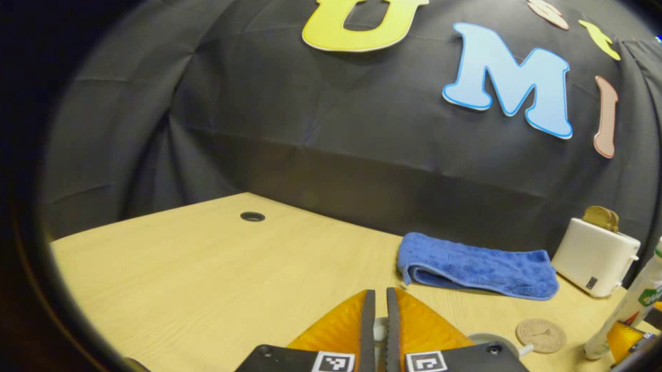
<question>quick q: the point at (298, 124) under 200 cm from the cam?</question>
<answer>Yes</answer>
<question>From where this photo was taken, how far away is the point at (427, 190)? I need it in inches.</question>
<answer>23.7 in</answer>
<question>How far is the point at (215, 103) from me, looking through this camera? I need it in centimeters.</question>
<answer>75.8 cm</answer>
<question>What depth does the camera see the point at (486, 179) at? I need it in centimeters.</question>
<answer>53.6 cm</answer>
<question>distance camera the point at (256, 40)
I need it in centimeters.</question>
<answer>67.5 cm</answer>
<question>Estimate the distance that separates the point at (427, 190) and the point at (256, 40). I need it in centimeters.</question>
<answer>87.6 cm</answer>
